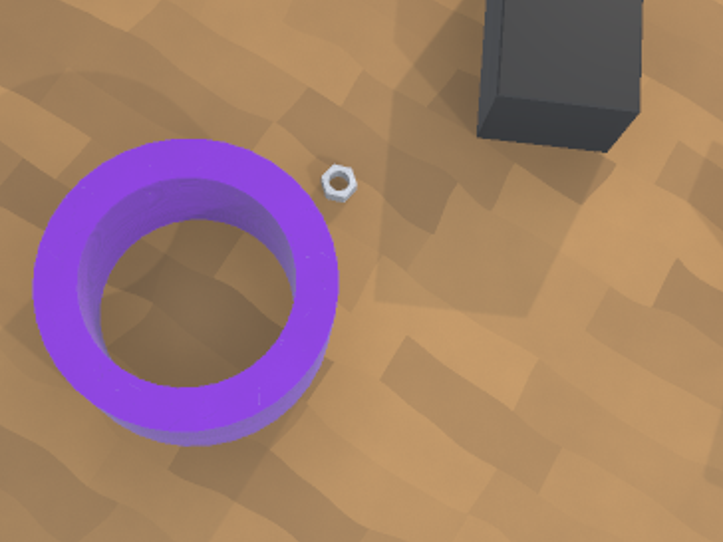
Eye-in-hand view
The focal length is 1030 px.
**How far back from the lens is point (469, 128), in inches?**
Roughly 17.1 in from the viewpoint.

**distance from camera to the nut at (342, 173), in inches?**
About 16.5 in.

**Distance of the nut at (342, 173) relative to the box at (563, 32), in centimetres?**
It comes to 10.2 cm.

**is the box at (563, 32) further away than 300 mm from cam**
Yes.

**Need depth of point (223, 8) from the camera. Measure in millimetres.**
Looks like 439 mm.

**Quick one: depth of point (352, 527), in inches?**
That's 15.2 in.

